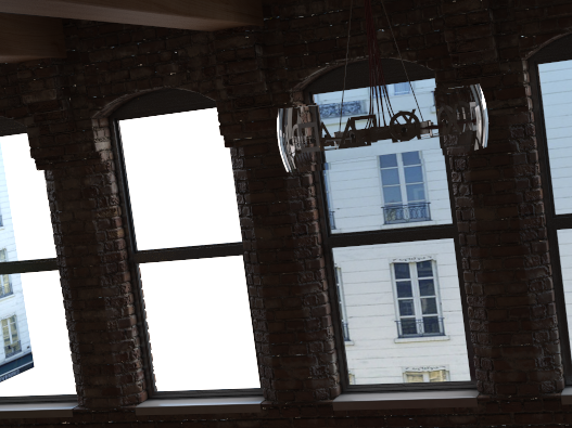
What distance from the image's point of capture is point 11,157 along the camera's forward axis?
7.22m

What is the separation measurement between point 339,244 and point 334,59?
1.21 m

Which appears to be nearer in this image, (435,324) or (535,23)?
(535,23)

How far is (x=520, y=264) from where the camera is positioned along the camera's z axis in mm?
5646

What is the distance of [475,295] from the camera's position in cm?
582

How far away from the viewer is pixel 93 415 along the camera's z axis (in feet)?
23.0

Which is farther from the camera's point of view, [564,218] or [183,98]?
[183,98]

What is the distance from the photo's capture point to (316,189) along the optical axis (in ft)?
20.6

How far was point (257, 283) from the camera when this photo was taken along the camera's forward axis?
20.9 feet

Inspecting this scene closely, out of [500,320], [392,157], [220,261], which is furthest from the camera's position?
[220,261]

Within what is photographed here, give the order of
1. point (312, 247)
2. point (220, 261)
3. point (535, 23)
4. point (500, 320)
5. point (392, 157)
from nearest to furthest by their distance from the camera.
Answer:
point (392, 157) < point (535, 23) < point (500, 320) < point (312, 247) < point (220, 261)

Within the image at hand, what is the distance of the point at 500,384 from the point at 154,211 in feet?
8.70

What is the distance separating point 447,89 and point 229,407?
377cm

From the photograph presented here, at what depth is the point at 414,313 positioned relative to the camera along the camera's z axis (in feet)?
20.1

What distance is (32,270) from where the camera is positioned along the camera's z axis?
7.24 metres

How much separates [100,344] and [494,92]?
327cm

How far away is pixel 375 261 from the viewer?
619 centimetres

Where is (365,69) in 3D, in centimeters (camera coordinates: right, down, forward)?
(50, -91, 602)

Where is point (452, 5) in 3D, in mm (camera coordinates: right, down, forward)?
(944, -1188, 5376)

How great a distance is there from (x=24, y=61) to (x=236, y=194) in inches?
64.8

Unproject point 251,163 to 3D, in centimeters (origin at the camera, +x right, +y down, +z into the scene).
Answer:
(-22, -33, 625)

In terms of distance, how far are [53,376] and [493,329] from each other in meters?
3.35

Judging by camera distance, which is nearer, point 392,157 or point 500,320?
point 392,157
